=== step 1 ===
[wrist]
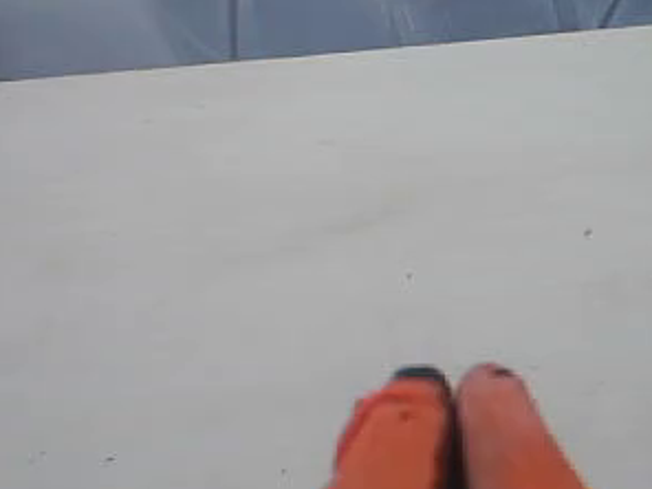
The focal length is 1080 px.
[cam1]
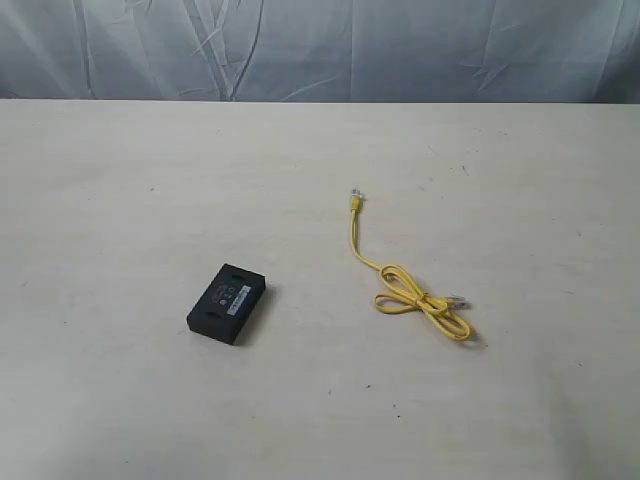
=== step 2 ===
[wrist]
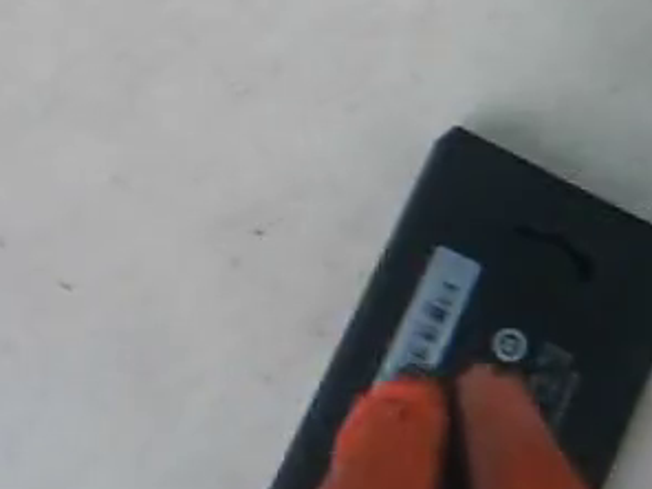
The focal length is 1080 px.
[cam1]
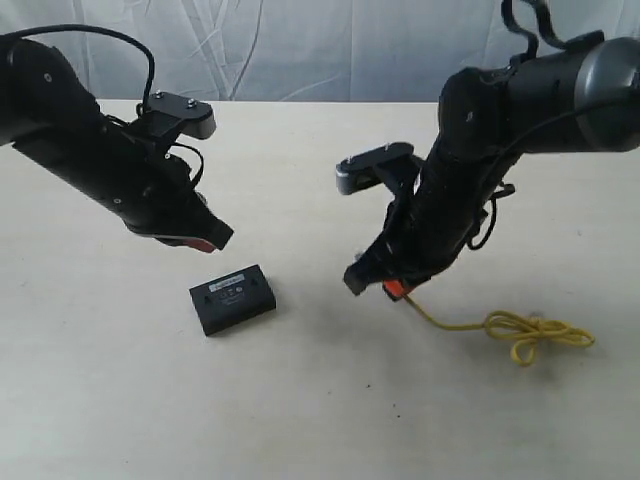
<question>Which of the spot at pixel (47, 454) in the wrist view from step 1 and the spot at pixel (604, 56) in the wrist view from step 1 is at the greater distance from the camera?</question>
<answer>the spot at pixel (604, 56) in the wrist view from step 1</answer>
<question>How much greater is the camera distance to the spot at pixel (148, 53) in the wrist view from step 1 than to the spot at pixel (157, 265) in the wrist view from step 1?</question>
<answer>approximately 31.8 cm</answer>
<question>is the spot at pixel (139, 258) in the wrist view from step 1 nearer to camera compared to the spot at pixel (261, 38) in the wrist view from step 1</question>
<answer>yes</answer>
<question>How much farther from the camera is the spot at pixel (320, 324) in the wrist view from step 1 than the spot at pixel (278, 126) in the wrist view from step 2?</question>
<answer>24.7 cm</answer>
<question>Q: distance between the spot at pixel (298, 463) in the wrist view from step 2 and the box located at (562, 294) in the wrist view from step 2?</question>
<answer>approximately 5.6 cm</answer>
